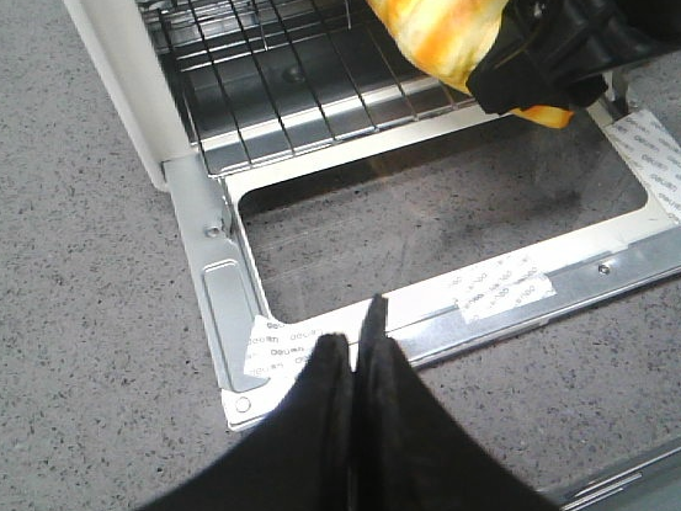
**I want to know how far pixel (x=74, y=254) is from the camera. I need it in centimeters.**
37

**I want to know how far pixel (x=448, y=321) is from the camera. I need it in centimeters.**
30

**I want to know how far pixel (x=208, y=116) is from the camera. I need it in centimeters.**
37

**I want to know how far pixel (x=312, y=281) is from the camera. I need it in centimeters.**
35

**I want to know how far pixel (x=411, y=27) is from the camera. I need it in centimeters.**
30

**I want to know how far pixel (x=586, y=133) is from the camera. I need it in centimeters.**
39

